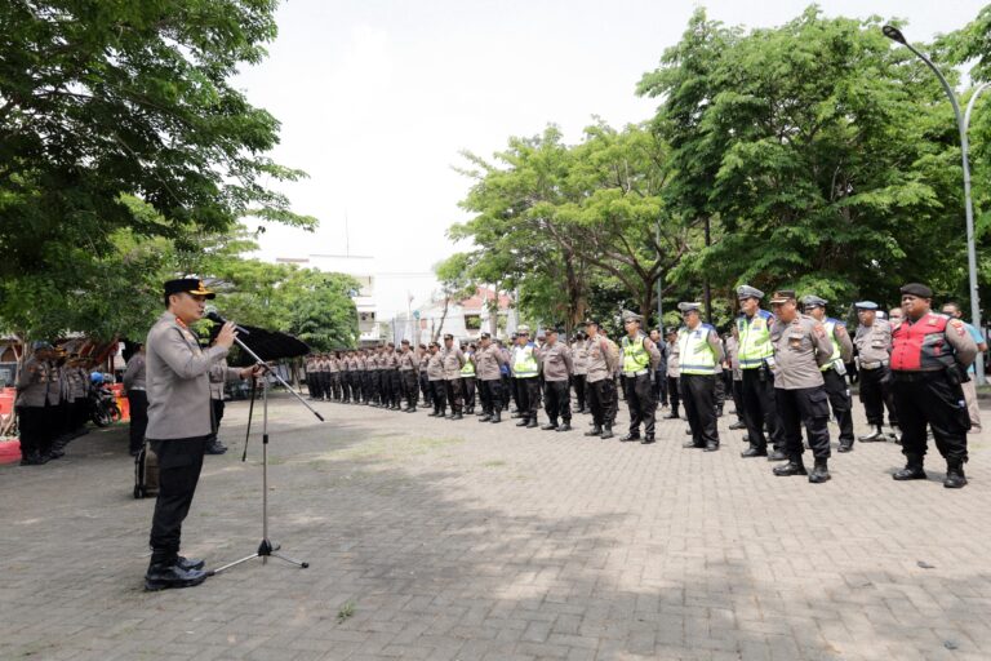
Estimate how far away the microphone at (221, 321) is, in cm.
474.2
